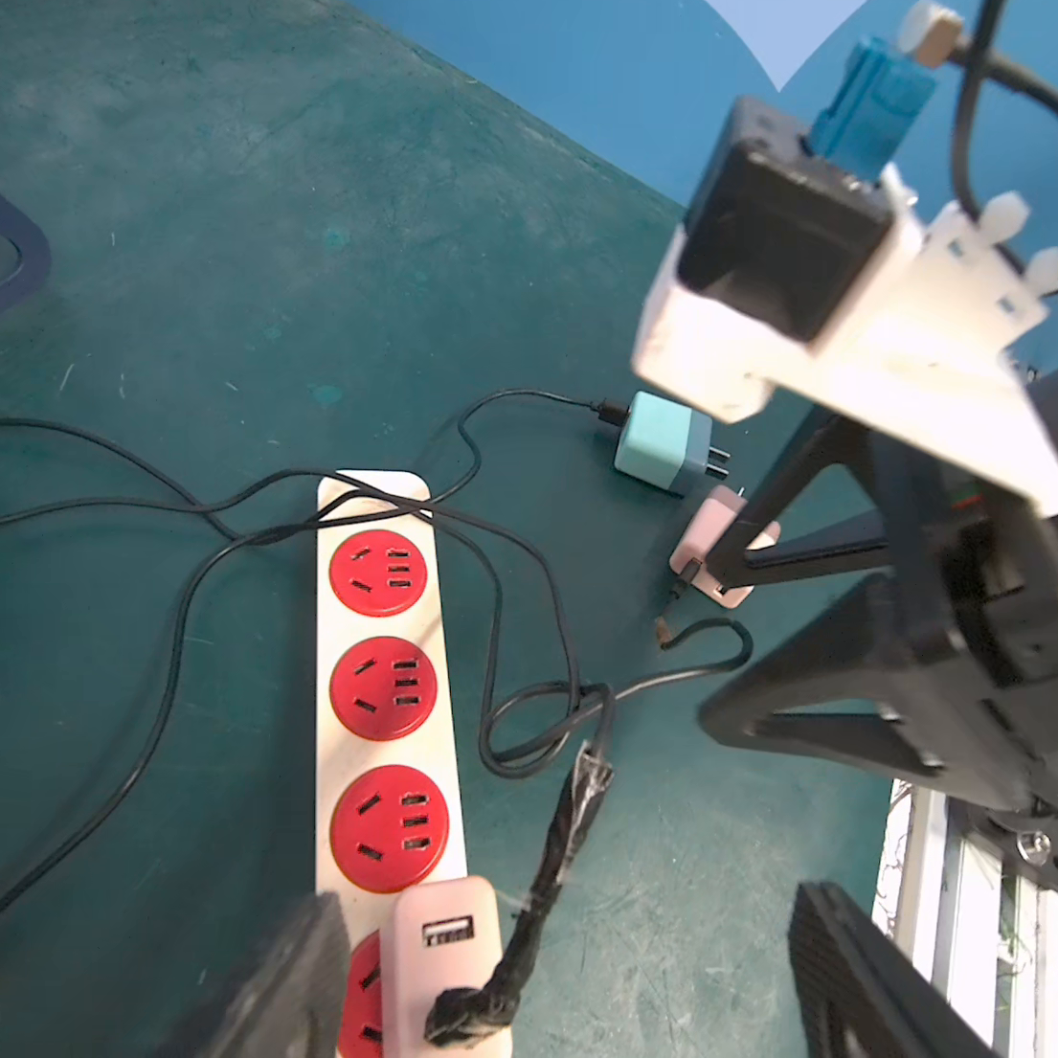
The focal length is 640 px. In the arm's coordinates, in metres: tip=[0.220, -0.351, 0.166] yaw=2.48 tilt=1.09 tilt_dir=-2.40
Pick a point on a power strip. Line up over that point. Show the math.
Power strip: at (387, 828)
Spot straight below the gripper: (462, 933)
Error right in the picture ~ -0.023 m
Error up in the picture ~ 0.026 m
Picture right, in the arm's axes = (cos(yaw), sin(yaw)) = (cos(2.48), sin(2.48)) = (-0.789, 0.614)
Picture up, in the arm's axes = (-sin(yaw), cos(yaw)) = (-0.614, -0.789)
Move = error right * picture right + error up * picture up = -0.023 * (-0.789, 0.614) + 0.026 * (-0.614, -0.789) = (0.002, -0.035) m
Target = tip + move = (0.220, -0.351) + (0.002, -0.035) = (0.222, -0.386) m
Distance to move = sqrt(0.002**2 + (-0.035)**2) = 0.035 m
Already lined up (within 0.02 m)? 0.035 >= 0.02, so no
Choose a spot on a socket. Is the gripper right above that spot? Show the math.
Socket: at (381, 688)
Spot straight below the gripper: (462, 933)
Error right in the picture ~ -0.032 m
Error up in the picture ~ 0.069 m
Picture right, in the arm's axes = (cos(yaw), sin(yaw)) = (cos(2.48), sin(2.48)) = (-0.789, 0.614)
Picture up, in the arm's axes = (-sin(yaw), cos(yaw)) = (-0.614, -0.789)
Move = error right * picture right + error up * picture up = -0.032 * (-0.789, 0.614) + 0.069 * (-0.614, -0.789) = (-0.017, -0.074) m
Target = tip + move = (0.220, -0.351) + (-0.017, -0.074) = (0.203, -0.425) m
Distance to move = sqrt((-0.017)**2 + (-0.074)**2) = 0.076 m
Lined up (within 0.02 m)? 0.076 >= 0.02, so no
